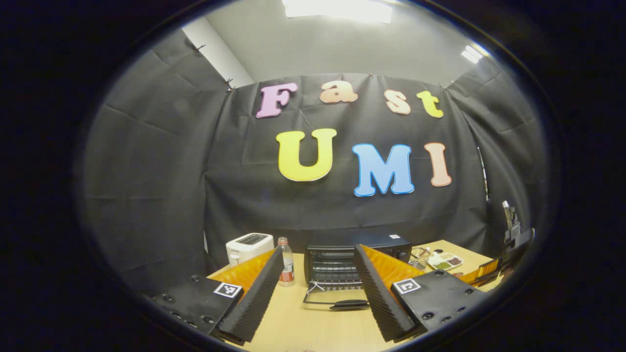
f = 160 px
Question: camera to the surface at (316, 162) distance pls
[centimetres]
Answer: 84.5 centimetres

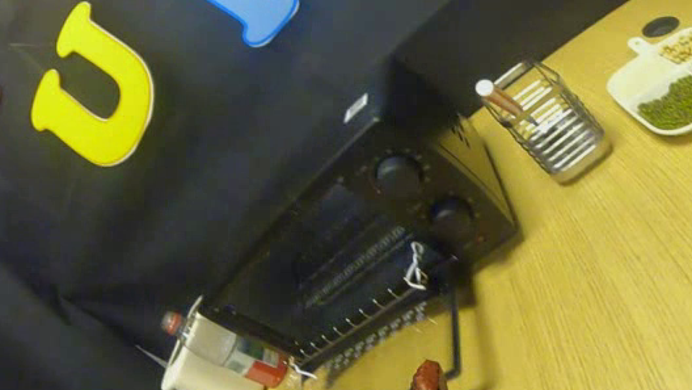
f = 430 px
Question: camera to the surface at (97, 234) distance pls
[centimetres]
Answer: 86.7 centimetres

